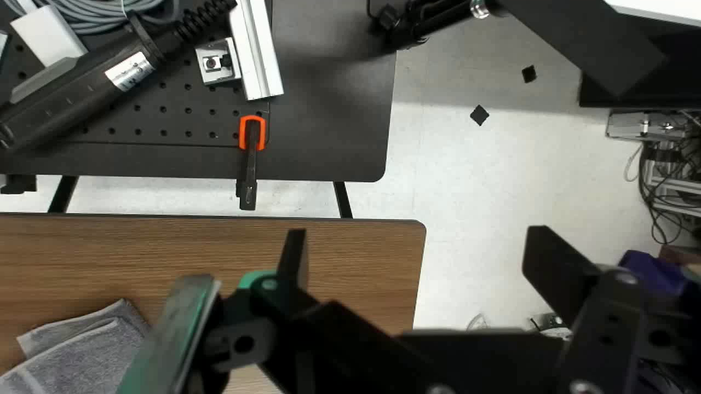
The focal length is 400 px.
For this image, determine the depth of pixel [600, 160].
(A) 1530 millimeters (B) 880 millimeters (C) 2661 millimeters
(A) 1530 millimeters
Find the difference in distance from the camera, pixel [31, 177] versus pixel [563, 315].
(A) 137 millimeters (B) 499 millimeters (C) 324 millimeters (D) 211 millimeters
(C) 324 millimeters
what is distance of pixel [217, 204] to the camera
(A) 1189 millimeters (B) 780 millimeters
(A) 1189 millimeters
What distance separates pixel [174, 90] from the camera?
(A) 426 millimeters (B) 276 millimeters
(A) 426 millimeters
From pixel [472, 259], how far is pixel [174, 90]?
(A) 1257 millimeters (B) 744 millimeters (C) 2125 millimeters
(A) 1257 millimeters
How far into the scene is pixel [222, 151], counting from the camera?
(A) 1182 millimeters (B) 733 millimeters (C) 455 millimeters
(C) 455 millimeters
